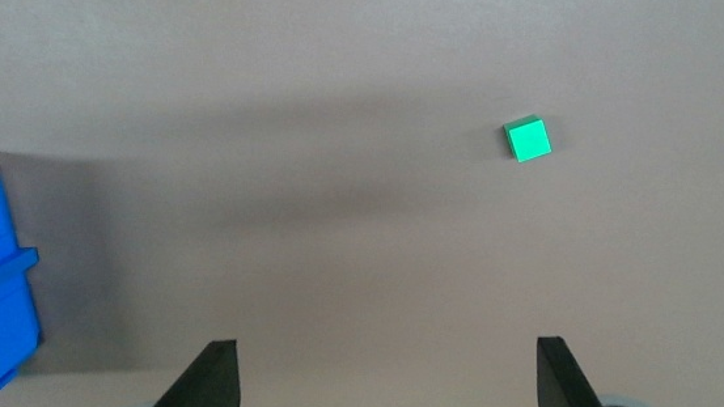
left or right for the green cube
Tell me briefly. Hmm, right.
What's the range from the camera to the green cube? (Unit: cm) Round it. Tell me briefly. 51 centimeters or so.
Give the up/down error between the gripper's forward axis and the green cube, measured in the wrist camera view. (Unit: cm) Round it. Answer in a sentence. Shift 5 centimeters up to line up.
